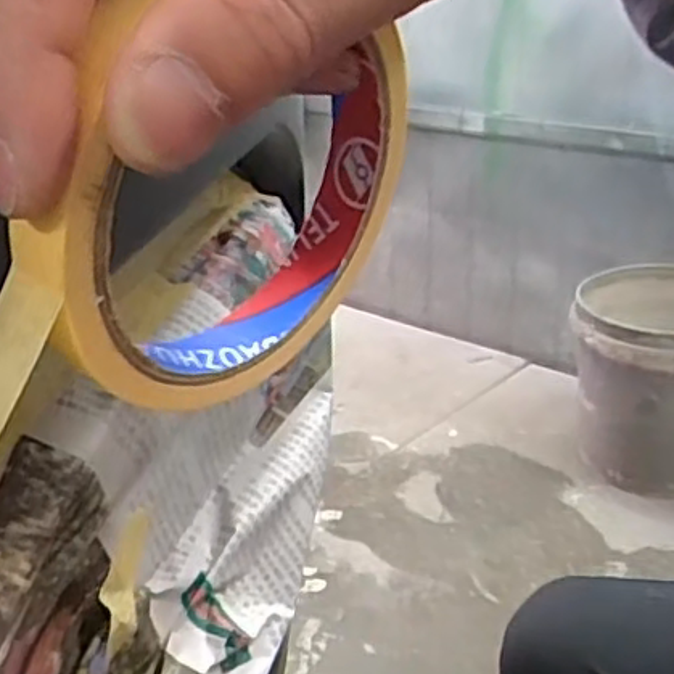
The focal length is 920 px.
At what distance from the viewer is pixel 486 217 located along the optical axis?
1.71m

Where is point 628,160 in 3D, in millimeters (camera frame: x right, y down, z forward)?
(492, -299, 1540)

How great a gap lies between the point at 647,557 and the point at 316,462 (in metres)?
0.99

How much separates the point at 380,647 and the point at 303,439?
0.80 m

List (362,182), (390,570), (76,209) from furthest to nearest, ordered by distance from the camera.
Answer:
(390,570), (362,182), (76,209)

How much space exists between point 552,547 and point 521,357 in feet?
2.04

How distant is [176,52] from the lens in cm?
13.7

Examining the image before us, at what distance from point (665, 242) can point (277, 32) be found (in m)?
1.61

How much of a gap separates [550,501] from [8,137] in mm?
1286

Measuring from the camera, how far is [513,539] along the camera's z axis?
126.1 cm

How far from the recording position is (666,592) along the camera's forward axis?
63.6 centimetres

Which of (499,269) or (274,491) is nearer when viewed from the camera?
(274,491)

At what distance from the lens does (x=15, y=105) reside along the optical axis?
13.5 centimetres

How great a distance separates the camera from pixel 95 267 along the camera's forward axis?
0.16m

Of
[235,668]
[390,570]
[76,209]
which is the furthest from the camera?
[390,570]

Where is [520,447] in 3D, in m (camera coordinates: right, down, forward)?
(0.298, 0.181, 1.484)

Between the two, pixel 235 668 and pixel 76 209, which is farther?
pixel 235 668

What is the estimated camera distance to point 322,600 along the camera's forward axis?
1162 mm

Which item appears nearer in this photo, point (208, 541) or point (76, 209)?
point (76, 209)

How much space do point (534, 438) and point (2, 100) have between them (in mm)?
1425

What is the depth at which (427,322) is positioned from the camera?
75.56 inches

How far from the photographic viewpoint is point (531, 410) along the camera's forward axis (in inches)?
62.13

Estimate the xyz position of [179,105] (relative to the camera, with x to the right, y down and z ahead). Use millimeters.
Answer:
(-24, -35, 139)
